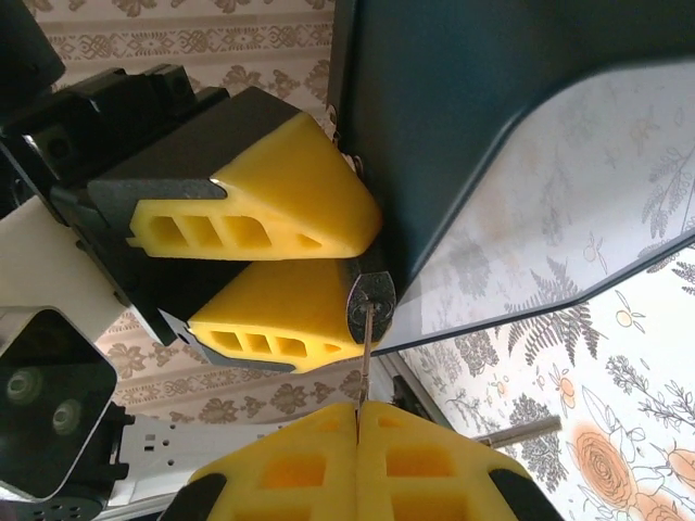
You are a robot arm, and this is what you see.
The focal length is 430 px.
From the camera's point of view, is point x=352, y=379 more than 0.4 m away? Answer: Yes.
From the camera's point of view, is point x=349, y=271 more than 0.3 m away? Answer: No.
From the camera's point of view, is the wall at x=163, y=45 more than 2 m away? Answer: No.
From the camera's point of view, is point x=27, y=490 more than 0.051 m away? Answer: Yes.
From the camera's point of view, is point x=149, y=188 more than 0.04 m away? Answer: Yes.
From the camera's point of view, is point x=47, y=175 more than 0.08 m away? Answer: Yes.
